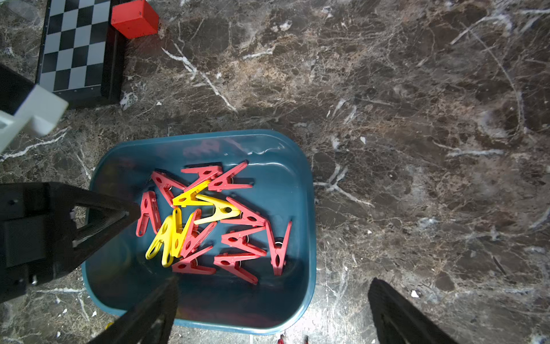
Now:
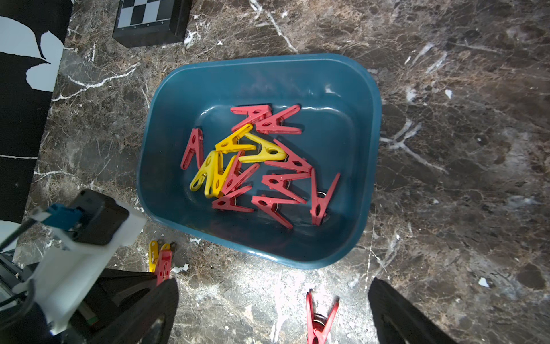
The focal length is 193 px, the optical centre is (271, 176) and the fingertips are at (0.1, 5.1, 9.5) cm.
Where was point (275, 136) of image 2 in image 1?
[228, 192]
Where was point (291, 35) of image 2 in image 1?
[228, 95]
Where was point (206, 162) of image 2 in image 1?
[162, 229]
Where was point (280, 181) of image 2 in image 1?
[238, 239]
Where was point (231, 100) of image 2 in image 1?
[180, 162]
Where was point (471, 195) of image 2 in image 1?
[393, 222]
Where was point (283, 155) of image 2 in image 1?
[237, 212]
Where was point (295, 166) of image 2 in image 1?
[250, 221]
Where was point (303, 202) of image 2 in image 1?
[263, 254]
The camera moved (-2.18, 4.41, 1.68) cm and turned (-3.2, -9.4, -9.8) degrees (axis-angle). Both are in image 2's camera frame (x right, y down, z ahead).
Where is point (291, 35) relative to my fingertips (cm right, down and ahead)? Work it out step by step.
Match in image 1: (228, 95)
Lens distortion: small, but non-square pixels can throw off triangulation
Depth: about 24.9 cm
Right of the camera: about 2.5 cm
Down from the camera: about -16.9 cm
From the fingertips = (right, down, depth) - fingertips = (2.5, -16.9, 24.9) - (0.1, 5.1, 9.5) = (2.4, -22.0, 15.4) cm
Between the fingers? no
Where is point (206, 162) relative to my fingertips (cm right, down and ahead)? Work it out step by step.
Match in image 1: (162, 229)
Lens distortion: small, but non-square pixels can throw off triangulation
Depth: about 25.7 cm
Right of the camera: about -8.7 cm
Down from the camera: about -1.7 cm
From the fingertips = (right, down, depth) - fingertips = (-8.7, -1.7, 25.7) - (0.1, 5.1, 9.5) = (-8.8, -6.8, 16.2) cm
Between the fingers? no
